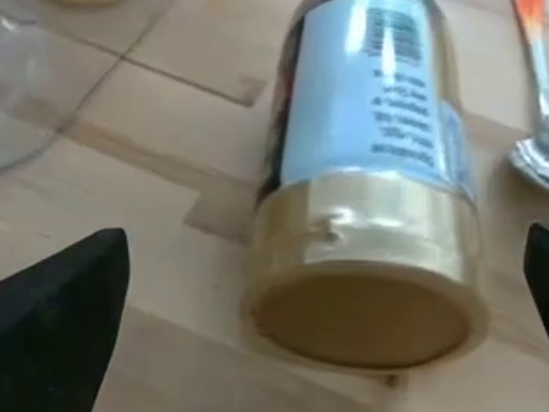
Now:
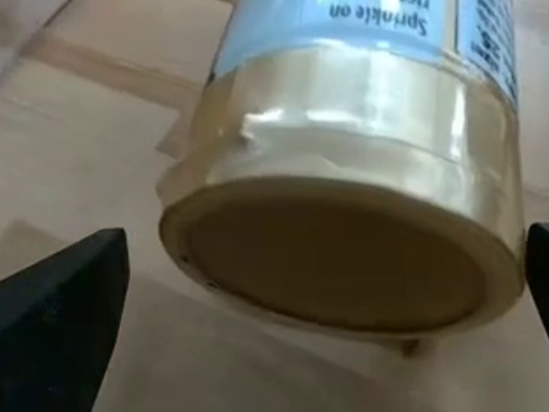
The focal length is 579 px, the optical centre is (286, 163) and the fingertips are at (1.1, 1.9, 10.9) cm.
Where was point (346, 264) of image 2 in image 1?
[372, 317]
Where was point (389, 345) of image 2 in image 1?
[379, 380]
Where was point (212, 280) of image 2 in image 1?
[266, 333]
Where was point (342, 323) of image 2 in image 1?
[352, 362]
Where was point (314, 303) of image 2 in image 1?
[336, 346]
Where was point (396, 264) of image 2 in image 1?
[407, 317]
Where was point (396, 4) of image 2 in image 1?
[413, 145]
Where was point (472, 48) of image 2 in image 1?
[456, 174]
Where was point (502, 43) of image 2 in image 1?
[467, 167]
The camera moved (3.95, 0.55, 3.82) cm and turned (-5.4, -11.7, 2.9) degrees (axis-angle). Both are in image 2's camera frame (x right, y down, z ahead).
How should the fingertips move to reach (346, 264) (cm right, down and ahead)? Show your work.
In image 1: (372, 317)
Lens distortion: small
With the camera's turn undone = (372, 317) rotated by (5.4, 11.7, -2.9) degrees = (502, 259)
Shift in x = 502 - 346 = 156 px
Pixels from centre = 502 - 286 = 216 px
Depth = (focal length × move right - pixels from centre × move ahead) / shift = (579 × 3.95 - 216 × 3.82) / 156 = (2287.05 - 825.12) / 156 = 1461.93 / 156 = 9.4 cm
Right of the camera = (x - centre x) × depth / focal length = (346 - 286) × 9.4 / 579 = 1.0 cm
Down from the camera = (y - centre y) × depth / focal length = (264 - 163) × 9.4 / 579 = 1.6 cm
Offset = (right, down, depth) - fingertips = (1.0, 1.6, 9.4) - (1.1, 1.9, 10.9) = (-0.1, -0.3, -1.5) cm
Between the fingers? yes
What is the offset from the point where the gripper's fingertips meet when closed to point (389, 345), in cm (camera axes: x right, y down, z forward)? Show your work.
In image 1: (379, 380)
Lens distortion: small
With the camera's turn undone = (379, 380) rotated by (5.4, 11.7, -2.9) degrees = (511, 322)
Shift in x = 511 - 389 = 122 px
Pixels from centre = 511 - 286 = 225 px
Depth = (focal length × move right - pixels from centre × move ahead) / shift = (579 × 3.95 - 225 × 3.82) / 122 = (2287.05 - 859.5) / 122 = 1427.55 / 122 = 11.7 cm
Right of the camera = (x - centre x) × depth / focal length = (389 - 286) × 11.7 / 579 = 2.1 cm
Down from the camera = (y - centre y) × depth / focal length = (345 - 163) × 11.7 / 579 = 3.7 cm
Offset = (right, down, depth) - fingertips = (2.1, 3.7, 11.7) - (1.1, 1.9, 10.9) = (1.0, 1.8, 0.8) cm
Between the fingers? no
